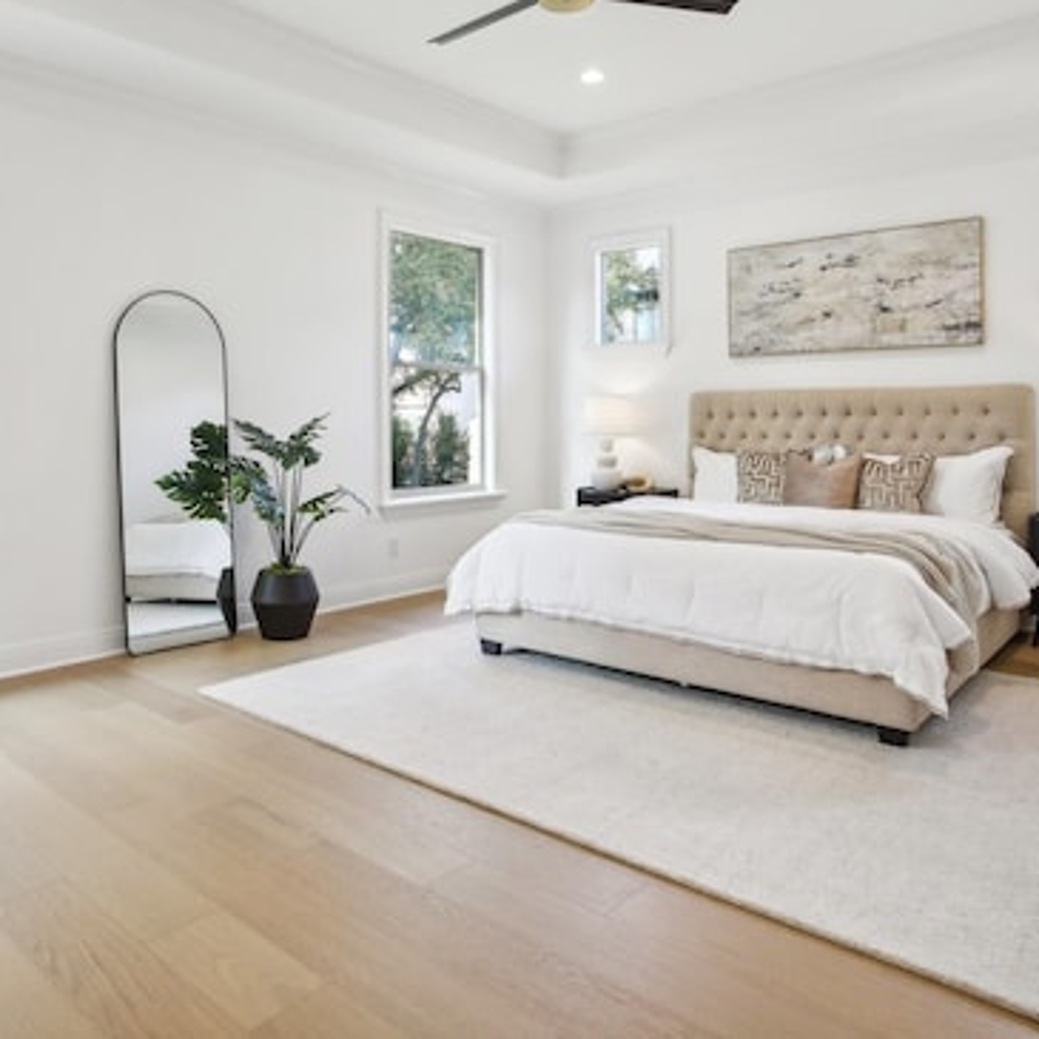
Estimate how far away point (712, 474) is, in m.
5.633
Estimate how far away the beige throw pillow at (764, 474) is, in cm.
525.8
